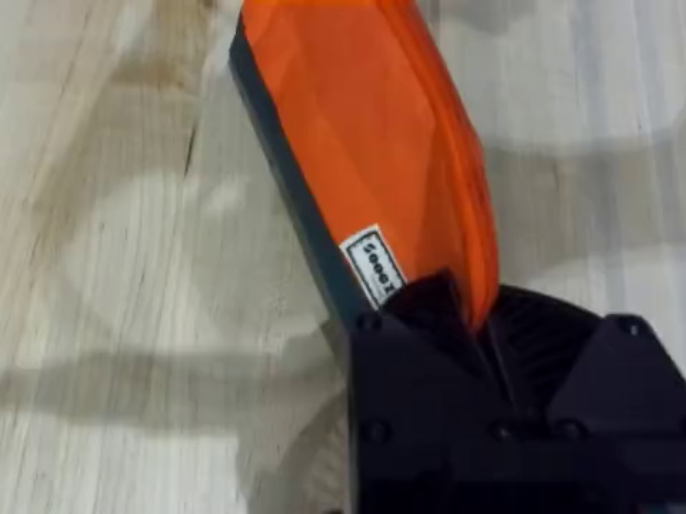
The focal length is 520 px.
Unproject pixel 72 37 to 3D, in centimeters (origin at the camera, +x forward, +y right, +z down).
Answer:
(27.5, -14.3, -11.6)

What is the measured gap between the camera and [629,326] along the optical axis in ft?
0.495

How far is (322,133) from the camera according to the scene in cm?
21.5

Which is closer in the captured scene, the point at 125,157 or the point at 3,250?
the point at 3,250

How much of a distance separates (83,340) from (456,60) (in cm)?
26.4

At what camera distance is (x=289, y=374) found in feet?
0.813

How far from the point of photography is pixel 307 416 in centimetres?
24.4

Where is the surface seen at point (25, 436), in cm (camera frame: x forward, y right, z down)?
(21.7, -13.4, 7.6)

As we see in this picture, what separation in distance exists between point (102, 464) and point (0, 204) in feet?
0.423

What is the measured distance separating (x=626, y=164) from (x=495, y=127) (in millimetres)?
91

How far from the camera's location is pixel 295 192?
0.231 meters

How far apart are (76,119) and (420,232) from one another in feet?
0.612

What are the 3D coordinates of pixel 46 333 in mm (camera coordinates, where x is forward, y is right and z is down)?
(231, -132, 34)

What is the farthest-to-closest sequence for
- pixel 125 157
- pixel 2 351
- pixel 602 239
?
pixel 602 239
pixel 125 157
pixel 2 351

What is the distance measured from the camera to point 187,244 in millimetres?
256

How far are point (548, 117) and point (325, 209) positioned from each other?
0.190m

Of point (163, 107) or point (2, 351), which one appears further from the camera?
point (163, 107)

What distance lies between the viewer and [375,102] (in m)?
0.203

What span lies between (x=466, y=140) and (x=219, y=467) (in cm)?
17.3

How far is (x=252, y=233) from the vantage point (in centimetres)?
26.5

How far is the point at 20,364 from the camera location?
22.5 cm

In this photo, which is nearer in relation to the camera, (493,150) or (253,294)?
(253,294)

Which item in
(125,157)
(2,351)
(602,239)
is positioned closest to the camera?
(2,351)
